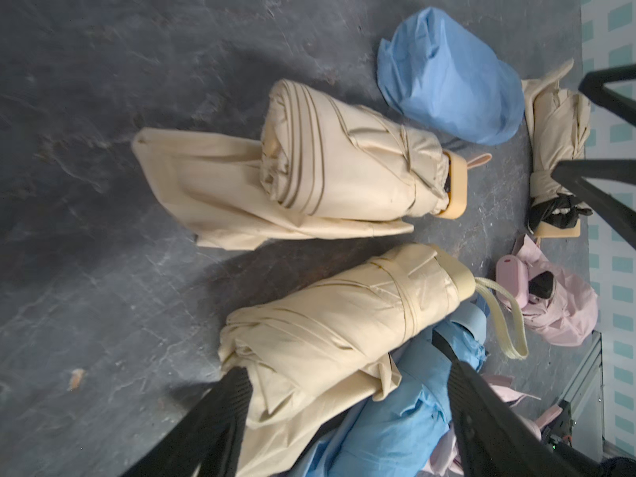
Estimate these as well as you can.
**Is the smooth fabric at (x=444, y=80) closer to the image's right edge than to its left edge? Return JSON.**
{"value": "yes"}

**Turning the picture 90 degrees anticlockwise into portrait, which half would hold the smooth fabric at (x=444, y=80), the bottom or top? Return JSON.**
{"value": "top"}

